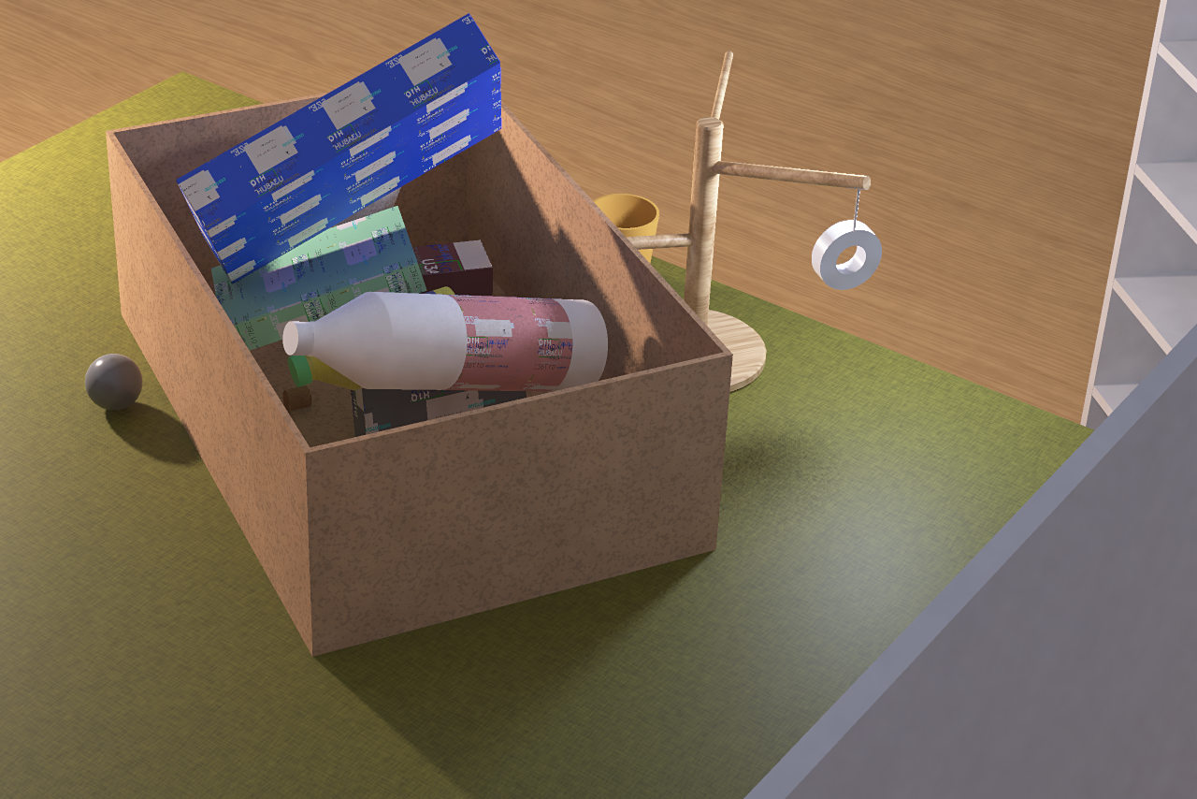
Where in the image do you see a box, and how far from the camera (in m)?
(347, 149), 2.141 m

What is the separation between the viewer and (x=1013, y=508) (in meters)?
2.317

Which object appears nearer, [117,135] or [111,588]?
[111,588]

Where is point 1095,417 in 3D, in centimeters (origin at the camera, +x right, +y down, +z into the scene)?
(70.3, 2.6, 337.6)

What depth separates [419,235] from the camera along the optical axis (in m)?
2.642

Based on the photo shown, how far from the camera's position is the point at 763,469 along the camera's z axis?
235.4cm

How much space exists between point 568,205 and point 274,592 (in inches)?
19.73

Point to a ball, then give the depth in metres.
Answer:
(113,382), 2.354 metres

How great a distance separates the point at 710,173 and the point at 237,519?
0.578m

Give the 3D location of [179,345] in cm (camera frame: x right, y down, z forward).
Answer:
(-40.7, -5.2, 231.5)

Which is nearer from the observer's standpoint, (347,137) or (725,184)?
(347,137)

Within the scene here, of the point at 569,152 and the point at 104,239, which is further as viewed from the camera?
the point at 569,152

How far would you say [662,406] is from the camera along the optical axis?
2.117 meters

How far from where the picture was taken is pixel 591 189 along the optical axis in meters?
4.132

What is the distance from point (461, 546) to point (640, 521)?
17.8cm

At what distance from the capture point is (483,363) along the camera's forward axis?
2180 millimetres

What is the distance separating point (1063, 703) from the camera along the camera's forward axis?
6.303ft

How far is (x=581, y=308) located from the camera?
88.83 inches

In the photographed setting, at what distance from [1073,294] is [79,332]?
193.3 centimetres
